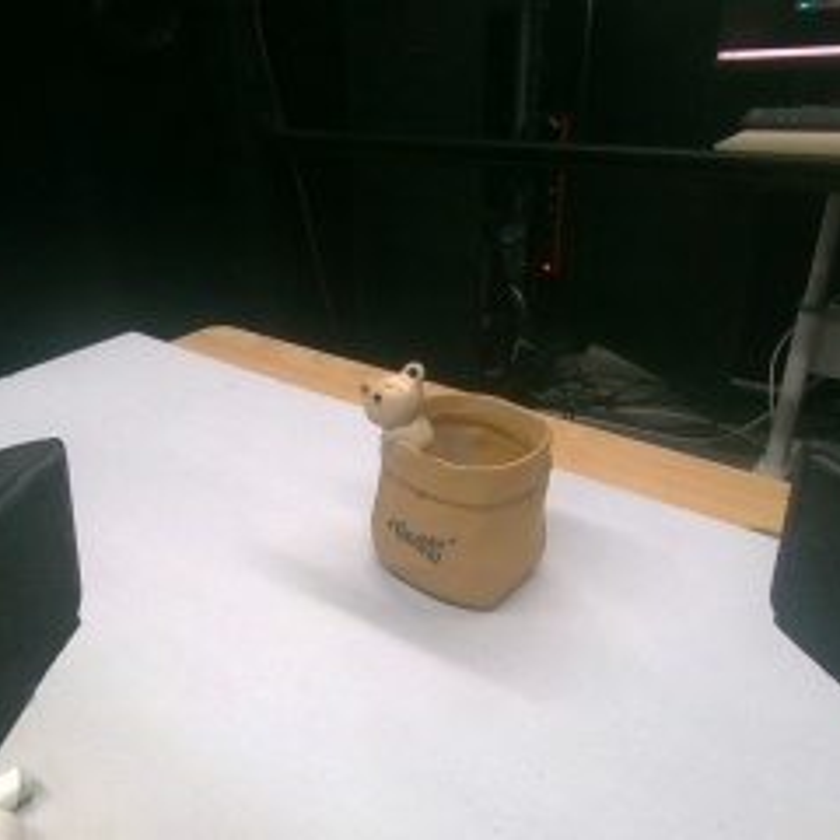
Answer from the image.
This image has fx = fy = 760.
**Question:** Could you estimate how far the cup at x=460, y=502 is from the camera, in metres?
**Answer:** Relative to the camera, the cup at x=460, y=502 sits at a depth of 0.326 metres.

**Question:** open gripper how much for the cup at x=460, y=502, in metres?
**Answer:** The cup at x=460, y=502 measures 0.075 metres across.

